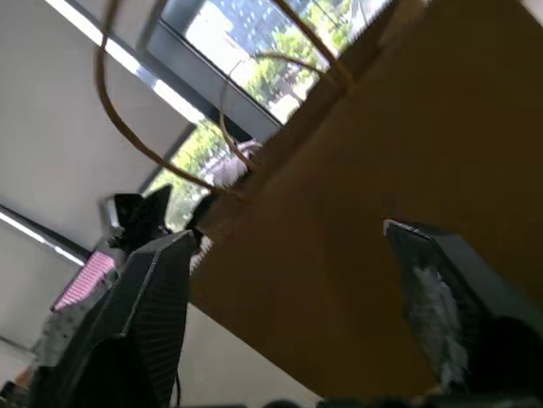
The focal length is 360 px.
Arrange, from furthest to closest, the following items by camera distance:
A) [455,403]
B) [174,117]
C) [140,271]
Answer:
[174,117], [140,271], [455,403]

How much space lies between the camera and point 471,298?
6.4 centimetres

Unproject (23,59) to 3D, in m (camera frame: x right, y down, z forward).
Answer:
(-0.793, -0.464, 1.109)

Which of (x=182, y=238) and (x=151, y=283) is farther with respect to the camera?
(x=182, y=238)

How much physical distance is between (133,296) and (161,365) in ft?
0.053

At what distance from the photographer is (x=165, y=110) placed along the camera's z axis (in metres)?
1.078

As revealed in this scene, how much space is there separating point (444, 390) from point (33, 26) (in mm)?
1394

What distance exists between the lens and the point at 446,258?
7.3 cm

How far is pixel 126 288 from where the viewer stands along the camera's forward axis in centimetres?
6.8

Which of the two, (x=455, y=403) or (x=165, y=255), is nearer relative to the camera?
(x=455, y=403)

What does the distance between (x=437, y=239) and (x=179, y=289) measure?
0.062 meters

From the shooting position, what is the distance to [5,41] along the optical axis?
1.084 m

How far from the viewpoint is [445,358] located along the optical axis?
0.071 meters

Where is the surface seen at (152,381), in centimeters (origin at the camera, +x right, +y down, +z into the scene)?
(-2.3, 3.4, 6.6)

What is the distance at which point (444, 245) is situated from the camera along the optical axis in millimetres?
76

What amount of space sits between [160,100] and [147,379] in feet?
3.626

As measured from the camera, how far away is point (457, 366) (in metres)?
0.068

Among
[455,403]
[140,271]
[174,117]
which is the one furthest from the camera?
[174,117]

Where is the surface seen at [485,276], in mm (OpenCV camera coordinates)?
(40, 14, 67)

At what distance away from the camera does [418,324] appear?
0.270 ft

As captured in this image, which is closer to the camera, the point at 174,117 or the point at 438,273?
the point at 438,273
